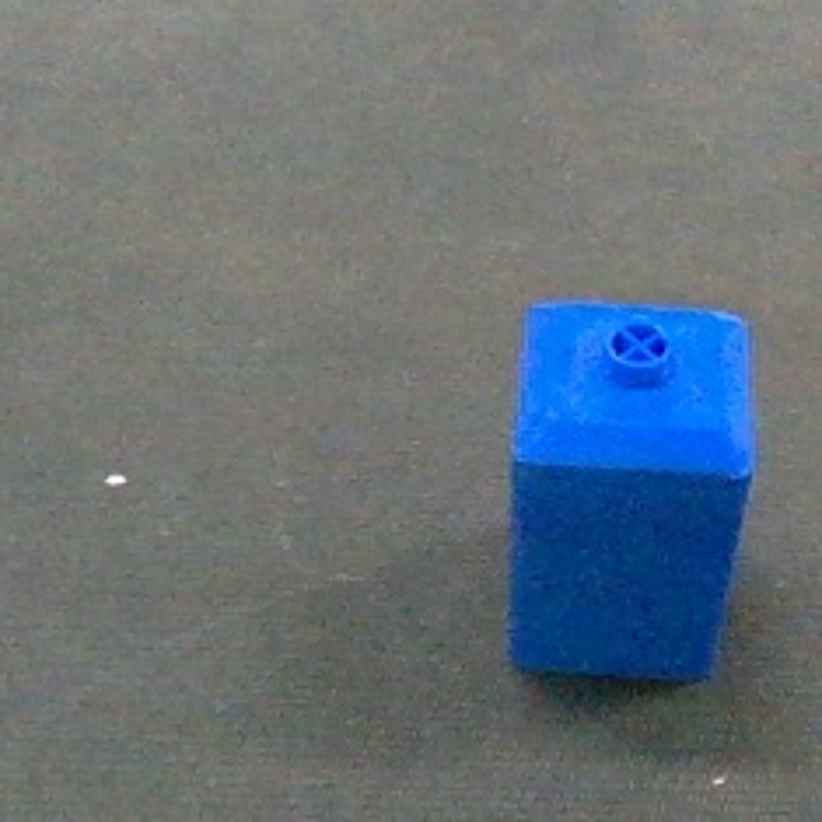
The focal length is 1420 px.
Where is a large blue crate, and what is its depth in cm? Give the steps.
Pixel: (631, 442)
Endpoints: (511, 485), (745, 498)
Apparent span = sqrt((745 - 511)^2 + (498 - 485)^2) = 234 px
Real span ≈ 4.3 cm
Depth = focal length * real span / apparent span = 1420 * 4.3 / 234 = 26.1 cm
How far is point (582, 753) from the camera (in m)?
0.29
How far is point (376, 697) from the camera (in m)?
0.30
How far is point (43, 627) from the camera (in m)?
0.31
